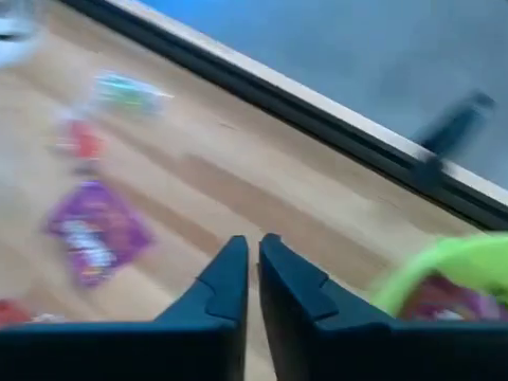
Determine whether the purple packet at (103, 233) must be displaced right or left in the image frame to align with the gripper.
right
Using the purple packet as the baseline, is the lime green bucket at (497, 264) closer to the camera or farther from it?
closer
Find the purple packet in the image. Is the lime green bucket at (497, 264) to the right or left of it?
right
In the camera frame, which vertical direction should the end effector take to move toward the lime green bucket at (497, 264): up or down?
down
